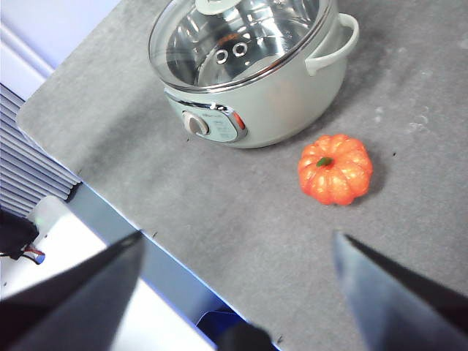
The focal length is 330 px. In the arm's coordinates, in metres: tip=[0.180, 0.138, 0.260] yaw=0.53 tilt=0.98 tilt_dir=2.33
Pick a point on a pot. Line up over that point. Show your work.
Pot: at (260, 87)
Where the gripper would land: (315, 329)
Error right in the image ≈ -0.017 m
Error up in the image ≈ 0.220 m
Image right, in the arm's axes = (cos(yaw), sin(yaw)) = (cos(0.53), sin(0.53)) = (0.863, 0.506)
Image up, in the arm's axes = (-sin(yaw), cos(yaw)) = (-0.506, 0.863)
Move = error right · image right + error up · image up = -0.017 · (0.863, 0.506) + 0.220 · (-0.506, 0.863) = (-0.126, 0.181) m
Target = tip + move = (0.180, 0.138) + (-0.126, 0.181) = (0.054, 0.319) m
Distance to move = √((-0.126)² + 0.181²) = 0.221 m
Lined up before the move (within 0.02 m)? 0.221 ≥ 0.02, so no
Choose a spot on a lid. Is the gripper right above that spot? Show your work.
Lid: at (200, 51)
Where the gripper would land: (315, 329)
Error right in the image ≈ -0.123 m
Error up in the image ≈ 0.387 m
Image right, in the arm's axes = (cos(yaw), sin(yaw)) = (cos(0.53), sin(0.53)) = (0.863, 0.506)
Image up, in the arm's axes = (-sin(yaw), cos(yaw)) = (-0.506, 0.863)
Move = error right · image right + error up · image up = -0.123 · (0.863, 0.506) + 0.387 · (-0.506, 0.863) = (-0.302, 0.272) m
Target = tip + move = (0.180, 0.138) + (-0.302, 0.272) = (-0.122, 0.410) m
Distance to move = √((-0.302)² + 0.272²) = 0.406 m
Lined up (within 0.02 m)? 0.406 ≥ 0.02, so no
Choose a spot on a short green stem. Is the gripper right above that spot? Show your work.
Short green stem: at (325, 161)
Where the gripper would land: (315, 329)
Error right in the image ≈ 0.037 m
Error up in the image ≈ 0.158 m
Image right, in the arm's axes = (cos(yaw), sin(yaw)) = (cos(0.53), sin(0.53)) = (0.863, 0.506)
Image up, in the arm's axes = (-sin(yaw), cos(yaw)) = (-0.506, 0.863)
Move = error right · image right + error up · image up = 0.037 · (0.863, 0.506) + 0.158 · (-0.506, 0.863) = (-0.048, 0.155) m
Target = tip + move = (0.180, 0.138) + (-0.048, 0.155) = (0.132, 0.293) m
Distance to move = √((-0.048)² + 0.155²) = 0.162 m
Lined up (within 0.02 m)? 0.162 ≥ 0.02, so no
